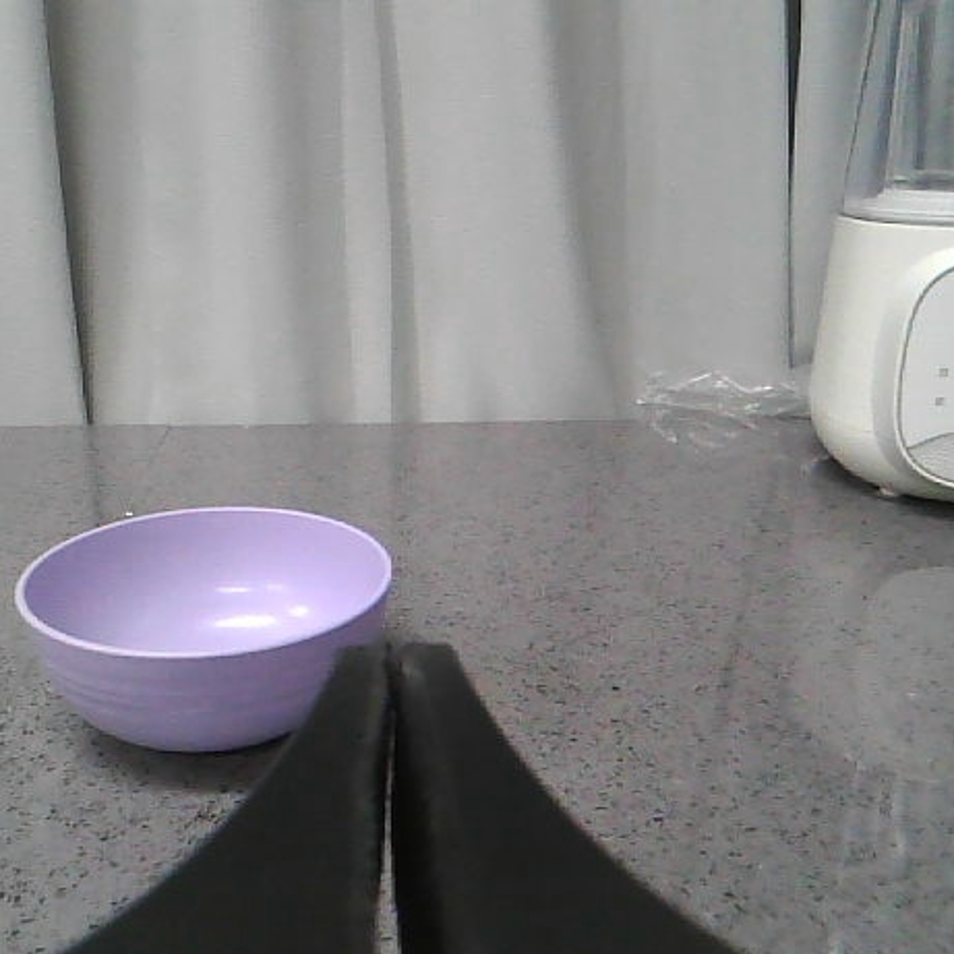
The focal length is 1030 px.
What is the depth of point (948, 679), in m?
0.420
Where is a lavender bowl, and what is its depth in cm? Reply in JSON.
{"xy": [193, 630], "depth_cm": 41.7}
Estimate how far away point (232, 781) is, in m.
0.349
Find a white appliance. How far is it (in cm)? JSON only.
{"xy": [938, 340], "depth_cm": 56.4}
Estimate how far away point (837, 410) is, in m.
0.636
